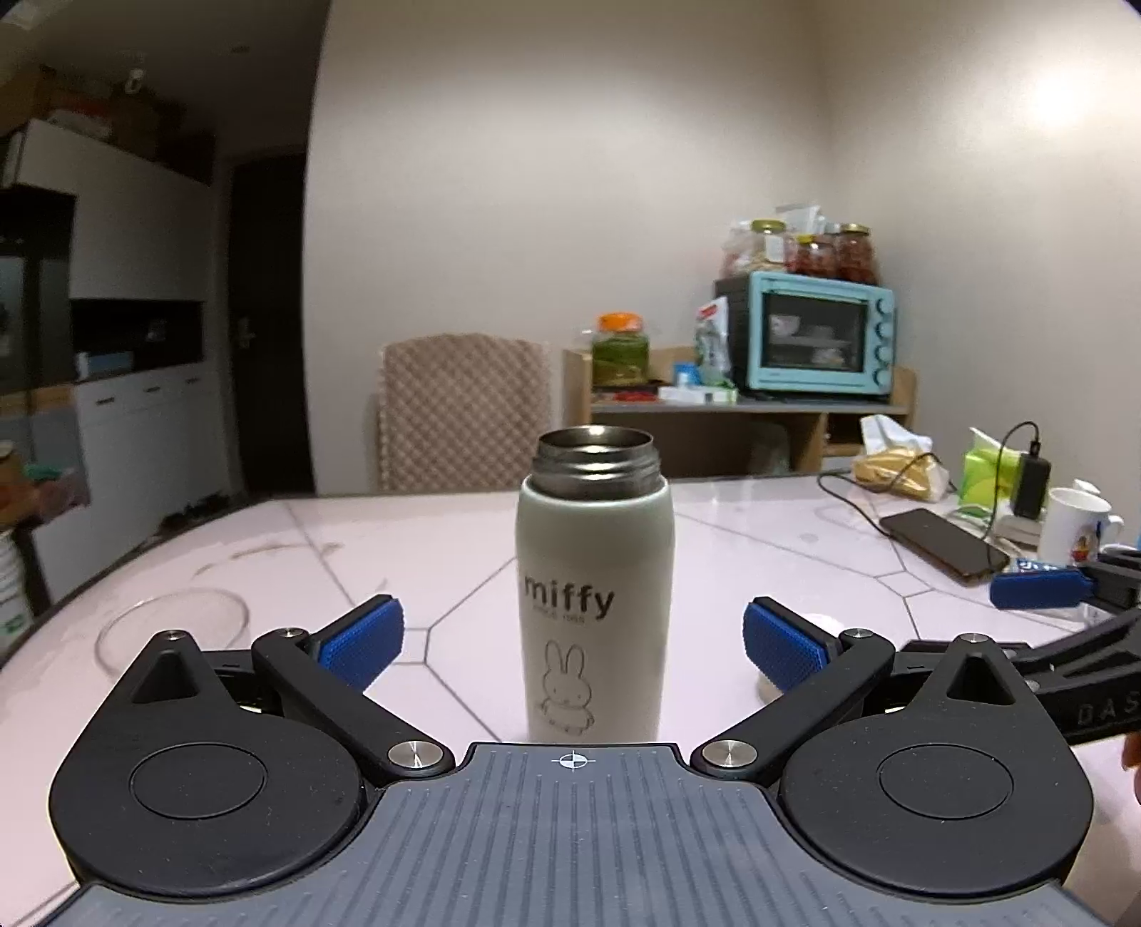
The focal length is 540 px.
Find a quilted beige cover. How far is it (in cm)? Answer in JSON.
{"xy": [461, 403], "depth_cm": 128.8}
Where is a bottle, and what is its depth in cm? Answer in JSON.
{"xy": [596, 506], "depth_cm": 19.3}
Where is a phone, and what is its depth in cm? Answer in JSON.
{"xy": [953, 548], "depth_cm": 44.7}
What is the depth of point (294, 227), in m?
2.511
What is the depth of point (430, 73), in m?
1.190
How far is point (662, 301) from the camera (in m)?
1.434
